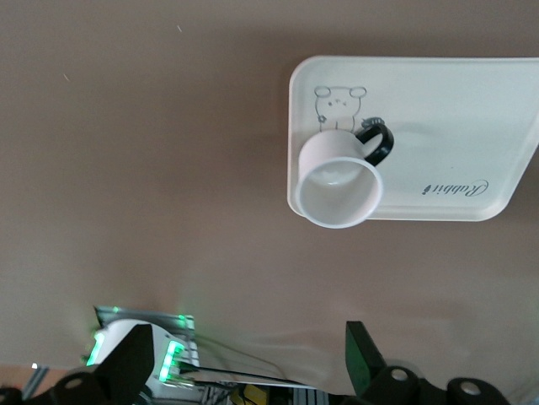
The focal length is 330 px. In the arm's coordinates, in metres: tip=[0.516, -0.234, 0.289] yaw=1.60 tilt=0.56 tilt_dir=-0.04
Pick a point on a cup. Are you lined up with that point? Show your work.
Cup: at (338, 180)
Where the gripper would land: (272, 113)
Error right in the picture ~ 0.089 m
Error up in the picture ~ -0.095 m
Picture right, in the arm's axes = (cos(yaw), sin(yaw)) = (cos(1.60), sin(1.60)) = (-0.029, 1.000)
Picture up, in the arm's axes = (-sin(yaw), cos(yaw)) = (-1.000, -0.029)
Move = error right * picture right + error up * picture up = 0.089 * (-0.029, 1.000) + (-0.095) * (-1.000, -0.029) = (0.092, 0.092) m
New position = tip + move = (0.516, -0.234) + (0.092, 0.092) = (0.608, -0.142) m
Length of the move = sqrt(0.092**2 + 0.092**2) = 0.130 m
Lined up (within 0.02 m)? 0.130 >= 0.02, so no
